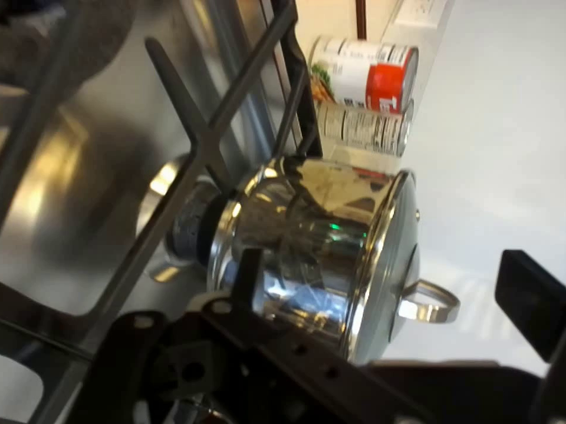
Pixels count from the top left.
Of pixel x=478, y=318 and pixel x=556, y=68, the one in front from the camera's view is pixel x=478, y=318.
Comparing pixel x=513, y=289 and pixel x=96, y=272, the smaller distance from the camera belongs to pixel x=513, y=289.
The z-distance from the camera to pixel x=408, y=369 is 4 in.
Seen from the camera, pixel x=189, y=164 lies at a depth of 10 in.
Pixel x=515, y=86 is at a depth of 26 in.
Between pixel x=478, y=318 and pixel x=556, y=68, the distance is 17 in.
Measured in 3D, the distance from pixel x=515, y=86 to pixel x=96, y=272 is 26 in.
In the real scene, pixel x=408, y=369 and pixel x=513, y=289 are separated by 3 in, point to point.
